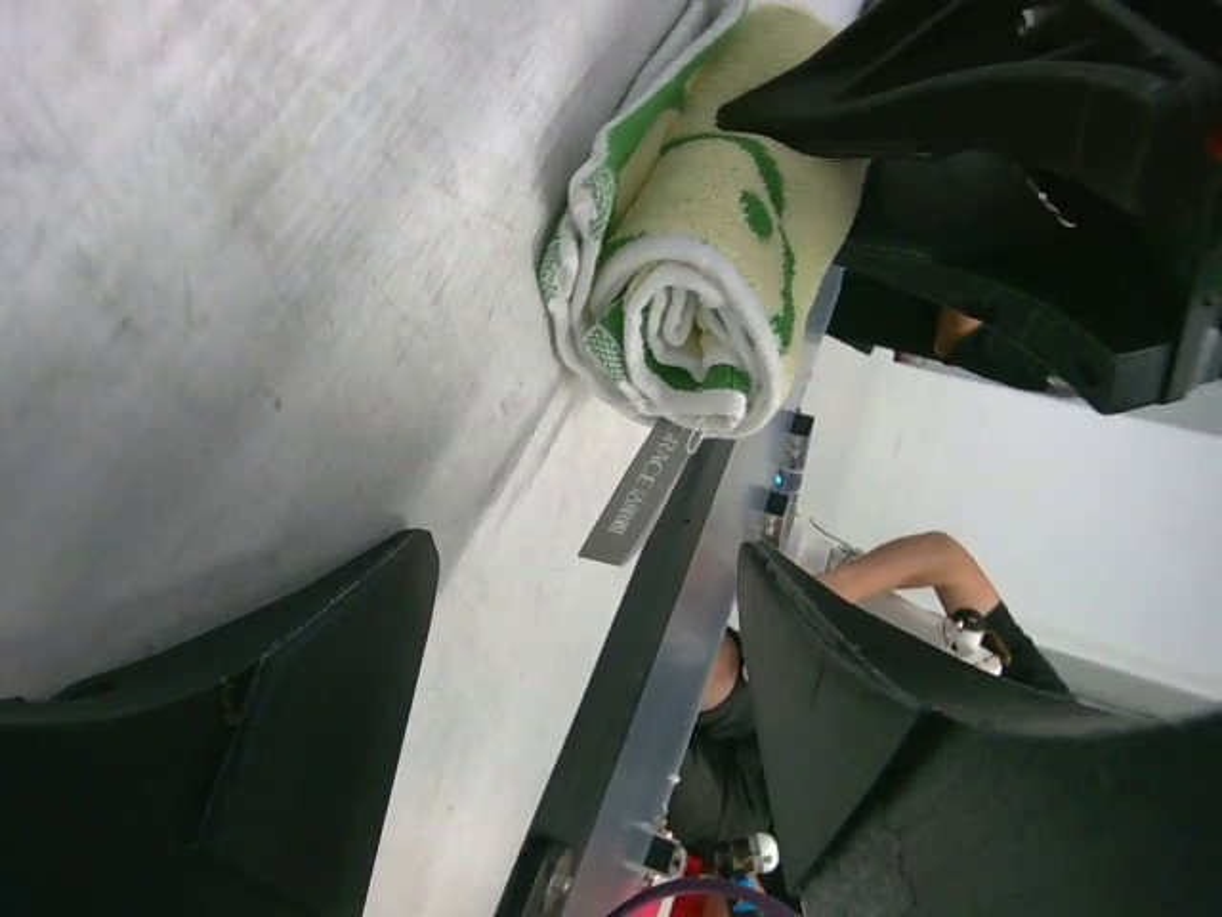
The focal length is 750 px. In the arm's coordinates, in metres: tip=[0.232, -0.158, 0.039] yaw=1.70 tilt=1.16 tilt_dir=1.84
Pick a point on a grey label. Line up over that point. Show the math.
Grey label: pixel (642, 491)
Spot straight below the gripper: (445, 505)
Error right in the picture ≈ 0.041 m
Error up in the picture ≈ -0.023 m
Picture right, in the arm's axes = (cos(yaw), sin(yaw)) = (cos(1.70), sin(1.70)) = (-0.129, 0.992)
Picture up, in the arm's axes = (-sin(yaw), cos(yaw)) = (-0.992, -0.129)
Move = error right * picture right + error up * picture up = 0.041 * (-0.129, 0.992) + (-0.023) * (-0.992, -0.129) = (0.018, 0.044) m
New position = tip + move = (0.232, -0.158) + (0.018, 0.044) = (0.250, -0.114) m
Distance to move = sqrt(0.018^2 + 0.044^2) = 0.048 m
Lined up to begin with (within 0.02 m)? 0.048 >= 0.02, so no
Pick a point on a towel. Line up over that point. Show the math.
Towel: pixel (690, 253)
Spot straight below the gripper: (445, 505)
Error right in the picture ≈ 0.055 m
Error up in the picture ≈ 0.038 m
Picture right, in the arm's axes = (cos(yaw), sin(yaw)) = (cos(1.70), sin(1.70)) = (-0.129, 0.992)
Picture up, in the arm's axes = (-sin(yaw), cos(yaw)) = (-0.992, -0.129)
Move = error right * picture right + error up * picture up = 0.055 * (-0.129, 0.992) + 0.038 * (-0.992, -0.129) = (-0.045, 0.050) m
New position = tip + move = (0.232, -0.158) + (-0.045, 0.050) = (0.187, -0.108) m
Distance to move = sqrt((-0.045)^2 + 0.050^2) = 0.067 m
Lined up to begin with (within 0.02 m)? 0.067 >= 0.02, so no
